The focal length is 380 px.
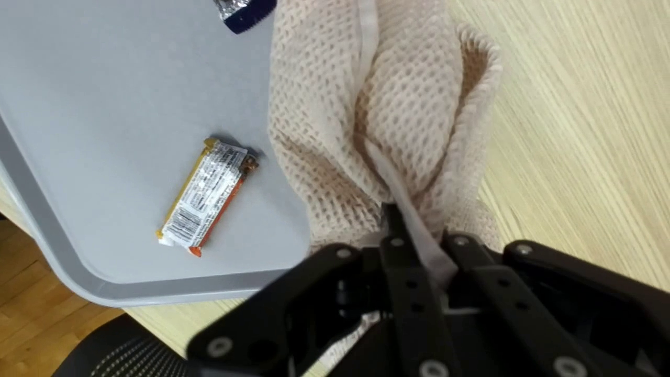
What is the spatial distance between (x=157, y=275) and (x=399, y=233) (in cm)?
35.9

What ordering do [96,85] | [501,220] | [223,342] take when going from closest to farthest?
[223,342] < [96,85] < [501,220]

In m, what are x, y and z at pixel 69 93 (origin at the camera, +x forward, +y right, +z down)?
(0.325, -0.229, -0.077)

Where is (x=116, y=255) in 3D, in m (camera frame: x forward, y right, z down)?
(0.399, -0.231, 0.074)

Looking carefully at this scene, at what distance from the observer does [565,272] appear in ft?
0.36

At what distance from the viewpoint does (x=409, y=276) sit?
99 millimetres

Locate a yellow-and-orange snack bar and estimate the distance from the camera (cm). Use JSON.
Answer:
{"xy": [204, 197], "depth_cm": 33.2}

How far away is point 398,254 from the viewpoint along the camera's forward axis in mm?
117

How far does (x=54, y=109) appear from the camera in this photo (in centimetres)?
33.2

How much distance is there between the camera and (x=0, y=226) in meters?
1.32

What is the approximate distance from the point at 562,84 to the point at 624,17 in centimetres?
5.8

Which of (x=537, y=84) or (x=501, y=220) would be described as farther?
(x=501, y=220)

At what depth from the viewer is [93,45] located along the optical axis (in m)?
0.31

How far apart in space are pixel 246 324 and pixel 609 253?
1.296 feet

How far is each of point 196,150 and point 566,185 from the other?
1.080ft

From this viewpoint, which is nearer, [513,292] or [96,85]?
[513,292]

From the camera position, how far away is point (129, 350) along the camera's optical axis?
2.153 ft

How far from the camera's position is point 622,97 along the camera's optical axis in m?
0.30
